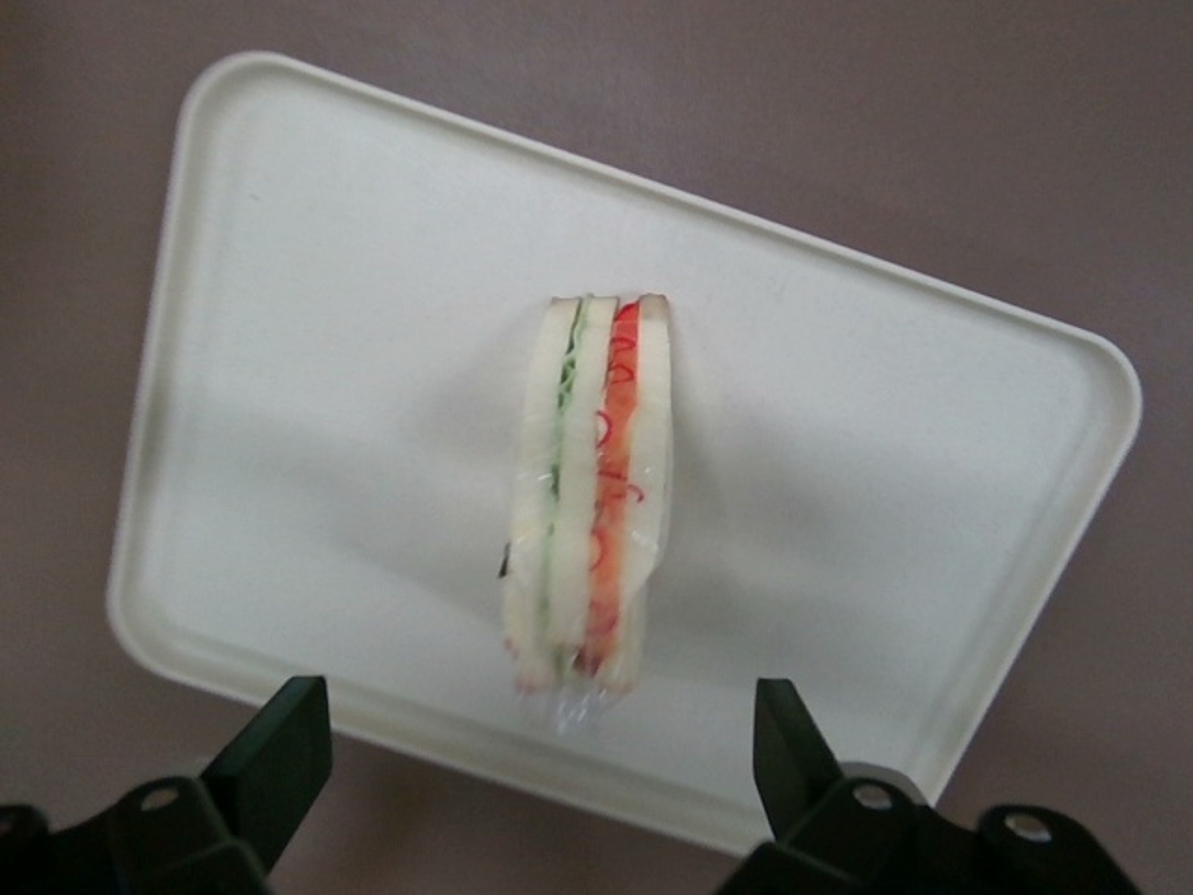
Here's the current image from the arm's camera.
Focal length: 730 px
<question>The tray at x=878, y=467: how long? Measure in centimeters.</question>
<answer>It's 39.1 cm long.</answer>
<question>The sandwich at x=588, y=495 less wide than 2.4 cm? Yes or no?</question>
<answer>no</answer>
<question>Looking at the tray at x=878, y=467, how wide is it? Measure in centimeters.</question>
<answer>Around 27.3 cm across.</answer>
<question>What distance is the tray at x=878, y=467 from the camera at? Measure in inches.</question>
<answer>Close to 11.7 in.</answer>
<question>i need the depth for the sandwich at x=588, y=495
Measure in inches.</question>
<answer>I'd estimate 9.3 in.</answer>
